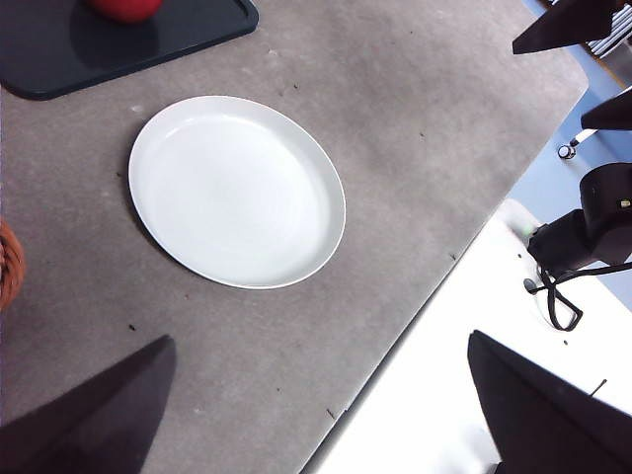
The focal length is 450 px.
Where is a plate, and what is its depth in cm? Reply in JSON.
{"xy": [237, 191], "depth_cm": 39.4}
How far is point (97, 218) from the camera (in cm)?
33.3
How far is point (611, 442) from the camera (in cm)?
7.1
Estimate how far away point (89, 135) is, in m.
0.358
